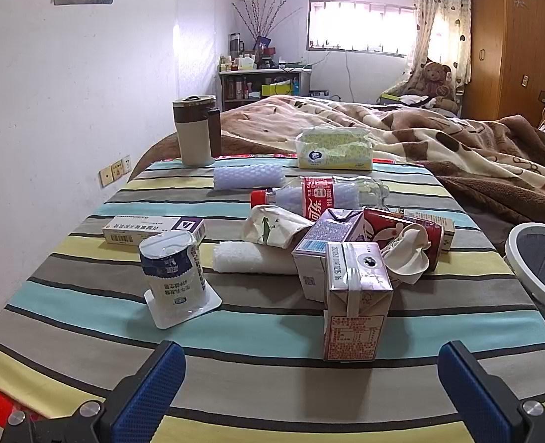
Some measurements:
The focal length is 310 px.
<question>How much distance separates the camera from pixel (66, 291)? In cm, please. Roughly is fine. Return JSON.</question>
<answer>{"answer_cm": 27}</answer>
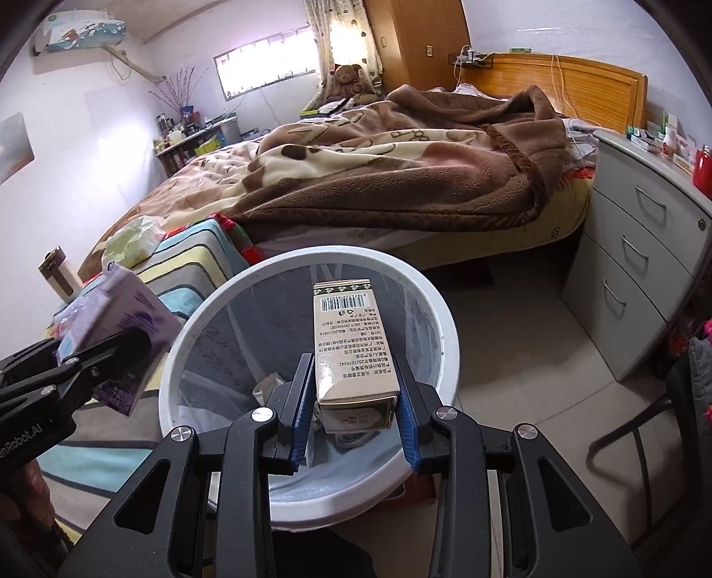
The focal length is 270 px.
<question>How much distance separates the camera from pixel (284, 353)? In cm, please. Roughly is fine. Return JSON.</question>
<answer>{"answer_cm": 30}</answer>
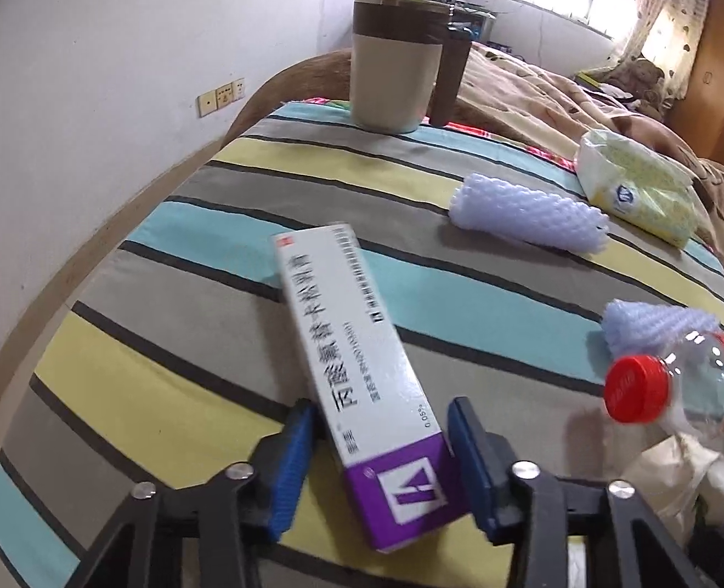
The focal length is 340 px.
<question>How much distance separates the camera from pixel (151, 403)? In cm, please. Roughly is fine. Return JSON.</question>
<answer>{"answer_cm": 12}</answer>
